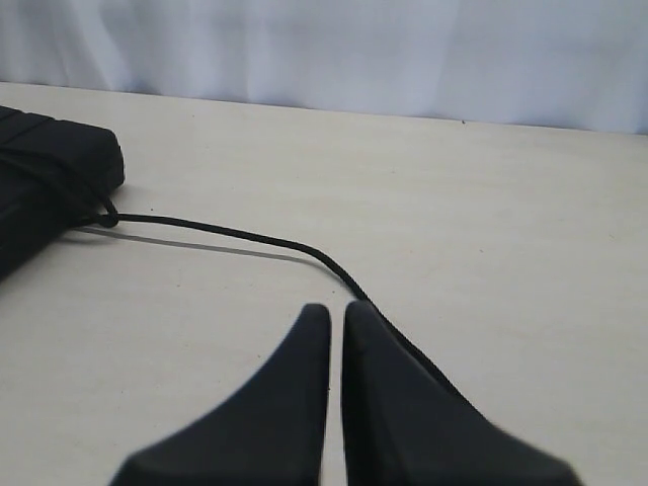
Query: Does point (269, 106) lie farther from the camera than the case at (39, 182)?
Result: Yes
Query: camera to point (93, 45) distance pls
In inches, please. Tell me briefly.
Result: The range from the camera to point (93, 45) is 27.0 in.
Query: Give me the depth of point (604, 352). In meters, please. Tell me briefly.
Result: Point (604, 352) has a depth from the camera of 0.366 m.
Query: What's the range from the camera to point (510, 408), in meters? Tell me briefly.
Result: Point (510, 408) appears at a camera distance of 0.322 m.
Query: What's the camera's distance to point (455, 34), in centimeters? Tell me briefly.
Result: In this image, the depth of point (455, 34) is roughly 65.0 cm.
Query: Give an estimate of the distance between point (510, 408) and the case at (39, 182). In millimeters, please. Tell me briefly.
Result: The vector from point (510, 408) to the case at (39, 182) has a length of 382 mm.
